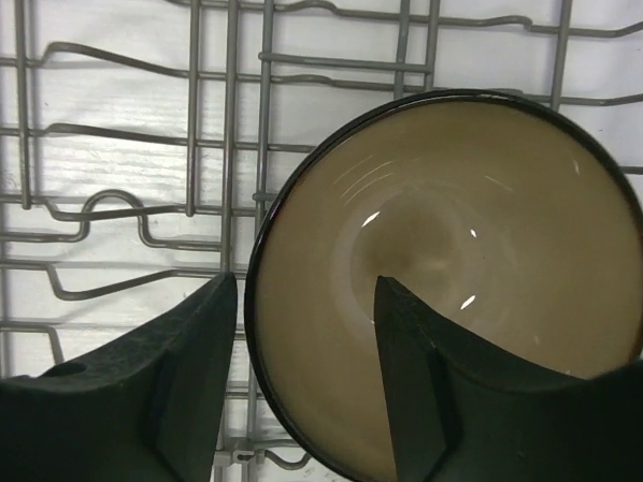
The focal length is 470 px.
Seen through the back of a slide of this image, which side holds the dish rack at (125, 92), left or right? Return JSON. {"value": "right"}
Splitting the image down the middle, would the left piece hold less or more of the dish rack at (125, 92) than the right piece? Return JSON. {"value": "more"}
